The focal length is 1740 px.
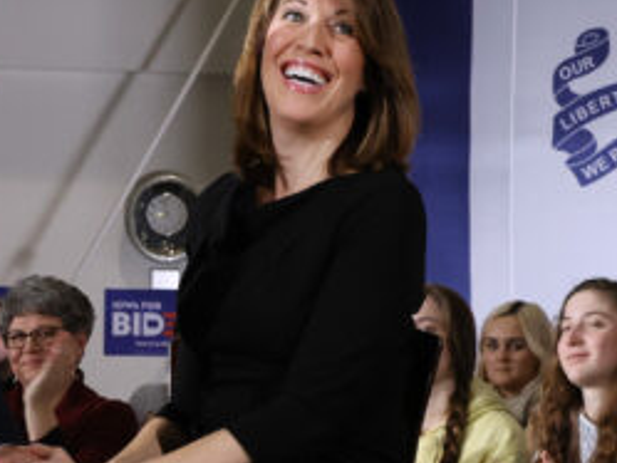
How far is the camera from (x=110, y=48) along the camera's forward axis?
29.1 ft

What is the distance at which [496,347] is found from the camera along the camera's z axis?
4861 mm

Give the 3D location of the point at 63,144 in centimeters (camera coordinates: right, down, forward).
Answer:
(-123, -44, 881)

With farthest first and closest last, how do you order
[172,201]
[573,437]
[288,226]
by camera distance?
[172,201] > [573,437] > [288,226]

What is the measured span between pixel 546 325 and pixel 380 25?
2749mm

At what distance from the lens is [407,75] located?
2222 mm

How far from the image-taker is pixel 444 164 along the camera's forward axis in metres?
6.59

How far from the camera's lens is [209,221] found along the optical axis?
2.20 m

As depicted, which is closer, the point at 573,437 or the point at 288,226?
the point at 288,226

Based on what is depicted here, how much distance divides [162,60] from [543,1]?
2860 mm

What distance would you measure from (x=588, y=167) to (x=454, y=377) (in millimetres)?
2315

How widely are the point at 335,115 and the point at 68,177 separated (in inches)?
265

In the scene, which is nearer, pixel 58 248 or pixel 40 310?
pixel 40 310

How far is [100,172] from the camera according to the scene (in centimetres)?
882

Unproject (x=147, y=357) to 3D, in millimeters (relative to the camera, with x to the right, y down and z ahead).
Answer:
(-779, 613, 8494)

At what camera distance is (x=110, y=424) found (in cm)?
435

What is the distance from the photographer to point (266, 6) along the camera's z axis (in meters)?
2.26

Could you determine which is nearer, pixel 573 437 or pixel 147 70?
pixel 573 437

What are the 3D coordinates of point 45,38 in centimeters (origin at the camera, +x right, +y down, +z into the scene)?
(-132, -97, 882)

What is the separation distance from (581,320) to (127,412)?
1275 millimetres

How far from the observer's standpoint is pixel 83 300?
4621mm

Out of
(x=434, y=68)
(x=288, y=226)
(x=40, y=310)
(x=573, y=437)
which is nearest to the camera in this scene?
(x=288, y=226)

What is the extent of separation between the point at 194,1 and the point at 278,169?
6725mm
